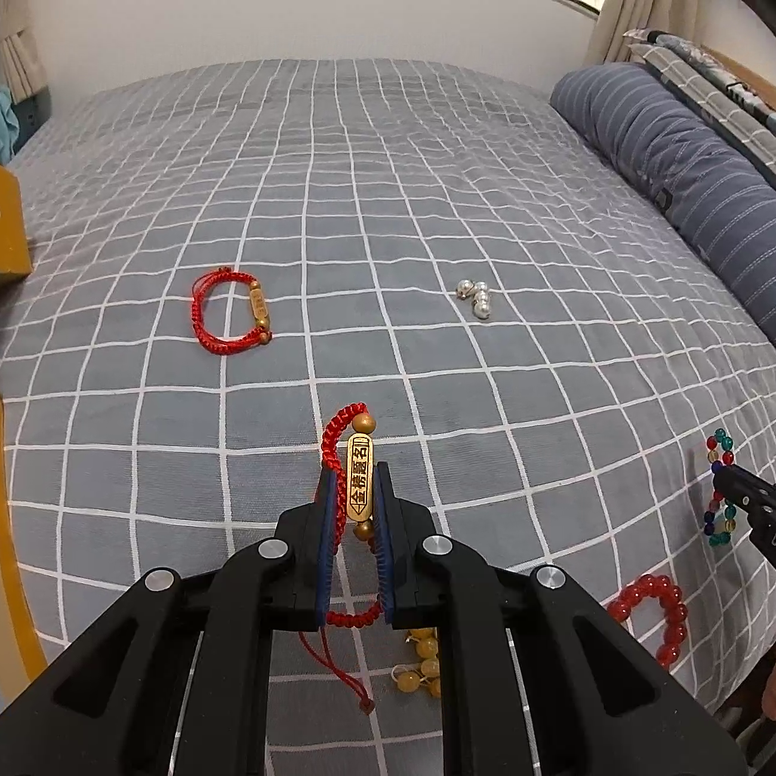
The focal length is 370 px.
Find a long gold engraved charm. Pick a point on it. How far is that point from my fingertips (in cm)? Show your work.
Where the fingertips would meet: at (352, 487), depth: about 13.1 cm
Long gold engraved charm: at (360, 451), depth: about 11.9 cm
Forward = object depth - fingertip depth = 11.9 - 13.1 = -1.2 cm
Right of the fingertips: about 0.3 cm
Down from the fingertips: about -1.5 cm
Distance = sqrt(forward^2 + right^2 + down^2) = sqrt((-1.2)^2 + 0.3^2 + (-1.5)^2) = 1.9 cm
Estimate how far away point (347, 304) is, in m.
0.232
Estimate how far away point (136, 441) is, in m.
0.167
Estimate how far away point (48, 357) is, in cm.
19.1
